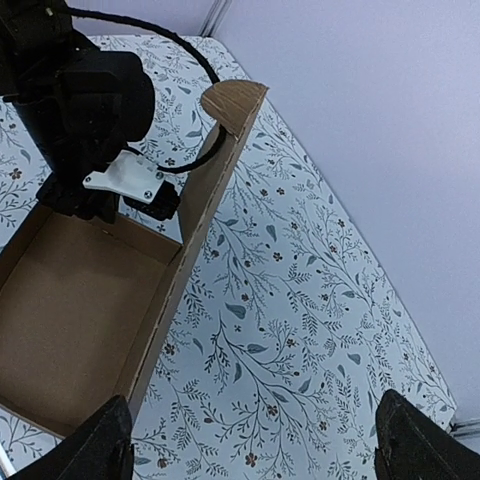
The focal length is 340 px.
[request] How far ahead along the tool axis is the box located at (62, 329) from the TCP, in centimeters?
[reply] 20.0 cm
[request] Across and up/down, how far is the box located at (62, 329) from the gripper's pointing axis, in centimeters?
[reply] left by 21.0 cm and down by 14.6 cm
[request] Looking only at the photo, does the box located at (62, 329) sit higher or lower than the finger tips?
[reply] higher
